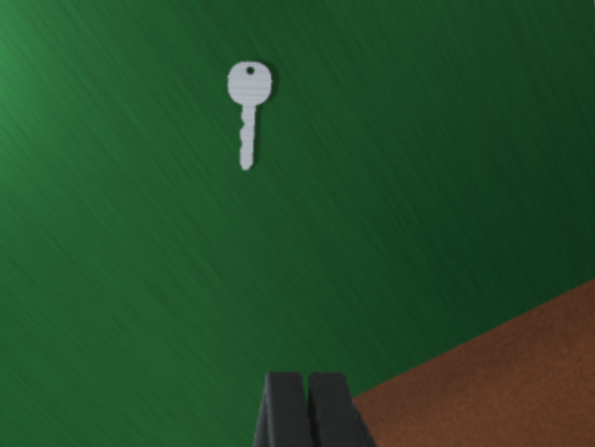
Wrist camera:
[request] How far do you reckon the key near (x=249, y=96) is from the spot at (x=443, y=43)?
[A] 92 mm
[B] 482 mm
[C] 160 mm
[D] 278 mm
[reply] [A] 92 mm
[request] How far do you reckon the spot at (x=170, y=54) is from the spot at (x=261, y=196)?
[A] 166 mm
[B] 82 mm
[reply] [B] 82 mm
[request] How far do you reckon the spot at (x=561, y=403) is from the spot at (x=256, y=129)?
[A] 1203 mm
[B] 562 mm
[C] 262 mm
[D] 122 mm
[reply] [A] 1203 mm
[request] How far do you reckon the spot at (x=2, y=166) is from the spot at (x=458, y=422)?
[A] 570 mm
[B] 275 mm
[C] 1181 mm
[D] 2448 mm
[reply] [C] 1181 mm
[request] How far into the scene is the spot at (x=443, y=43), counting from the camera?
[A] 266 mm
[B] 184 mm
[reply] [A] 266 mm
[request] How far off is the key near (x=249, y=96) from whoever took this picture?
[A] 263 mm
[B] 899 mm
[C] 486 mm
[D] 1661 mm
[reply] [A] 263 mm
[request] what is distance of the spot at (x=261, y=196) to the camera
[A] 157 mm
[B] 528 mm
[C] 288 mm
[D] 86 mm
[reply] [C] 288 mm
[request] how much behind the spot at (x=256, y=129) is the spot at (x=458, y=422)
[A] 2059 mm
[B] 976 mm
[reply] [B] 976 mm
